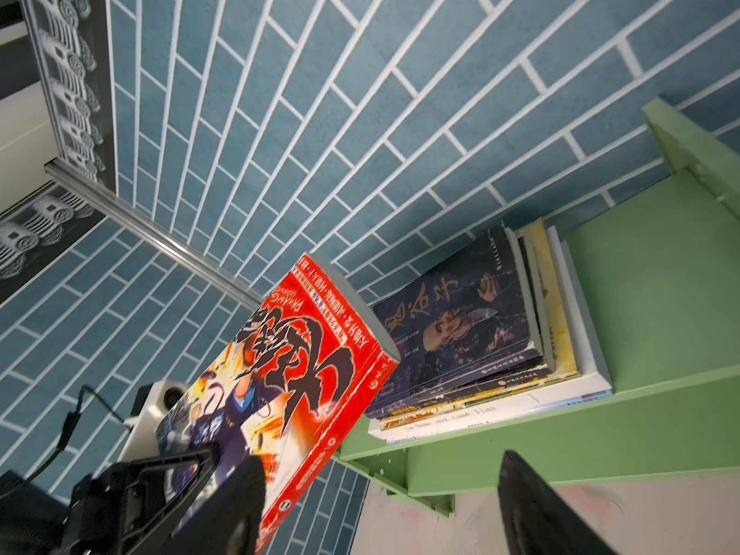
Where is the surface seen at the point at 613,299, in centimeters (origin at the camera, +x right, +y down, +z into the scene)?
(22.5, 1.9, 28.5)

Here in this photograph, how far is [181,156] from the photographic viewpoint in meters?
0.52

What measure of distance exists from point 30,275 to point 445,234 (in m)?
0.75

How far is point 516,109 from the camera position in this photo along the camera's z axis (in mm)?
319

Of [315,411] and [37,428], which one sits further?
[37,428]

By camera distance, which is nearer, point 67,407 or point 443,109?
point 443,109

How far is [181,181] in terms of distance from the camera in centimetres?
57.2

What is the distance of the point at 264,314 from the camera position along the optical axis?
274mm

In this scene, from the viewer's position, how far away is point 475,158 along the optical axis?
370 millimetres

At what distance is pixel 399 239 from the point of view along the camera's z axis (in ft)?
1.66

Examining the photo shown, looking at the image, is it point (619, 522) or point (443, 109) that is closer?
point (443, 109)

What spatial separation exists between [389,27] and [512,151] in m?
0.17

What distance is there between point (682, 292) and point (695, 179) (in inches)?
4.87

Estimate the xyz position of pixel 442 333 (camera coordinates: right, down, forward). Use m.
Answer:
(0.077, 0.056, 0.329)

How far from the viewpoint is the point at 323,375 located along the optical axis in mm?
202

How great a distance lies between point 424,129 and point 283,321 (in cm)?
25.7

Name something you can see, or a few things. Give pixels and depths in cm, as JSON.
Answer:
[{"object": "purple book", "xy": [463, 327], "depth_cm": 30.9}]

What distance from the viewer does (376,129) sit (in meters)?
0.38
